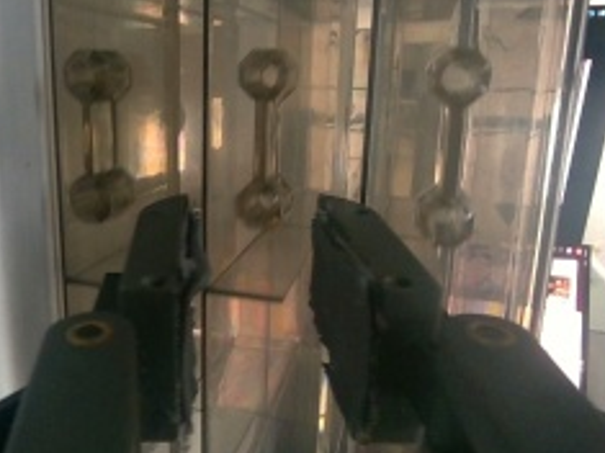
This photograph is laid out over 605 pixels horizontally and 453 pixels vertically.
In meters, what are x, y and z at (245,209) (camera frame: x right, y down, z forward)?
(-0.010, -0.003, 0.099)

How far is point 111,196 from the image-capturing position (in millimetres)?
99

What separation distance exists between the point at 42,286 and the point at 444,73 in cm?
9.8

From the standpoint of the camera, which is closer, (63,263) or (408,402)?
(408,402)

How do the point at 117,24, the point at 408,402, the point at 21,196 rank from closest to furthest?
the point at 408,402 < the point at 117,24 < the point at 21,196

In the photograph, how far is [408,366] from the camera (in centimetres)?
7.4

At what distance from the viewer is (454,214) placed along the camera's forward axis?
0.332ft

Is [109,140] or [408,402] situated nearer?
[408,402]

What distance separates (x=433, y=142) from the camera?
10.6 cm

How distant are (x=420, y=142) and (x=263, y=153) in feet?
0.085

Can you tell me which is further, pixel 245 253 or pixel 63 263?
pixel 63 263

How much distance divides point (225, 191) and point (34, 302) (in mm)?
59

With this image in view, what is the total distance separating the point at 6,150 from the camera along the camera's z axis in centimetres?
11.0

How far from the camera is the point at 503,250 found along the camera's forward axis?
97 millimetres

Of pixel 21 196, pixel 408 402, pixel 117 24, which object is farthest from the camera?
pixel 21 196

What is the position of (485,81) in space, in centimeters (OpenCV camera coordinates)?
(3.2, -2.6, 10.5)

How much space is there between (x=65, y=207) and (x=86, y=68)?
4.0 centimetres

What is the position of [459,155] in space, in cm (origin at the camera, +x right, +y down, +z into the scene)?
(2.8, -1.3, 10.9)

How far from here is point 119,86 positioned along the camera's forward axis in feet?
0.313

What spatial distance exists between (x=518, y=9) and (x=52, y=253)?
0.107 meters

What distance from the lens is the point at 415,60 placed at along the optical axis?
98mm

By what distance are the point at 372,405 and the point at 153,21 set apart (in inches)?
2.77

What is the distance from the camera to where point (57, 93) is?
0.115 meters
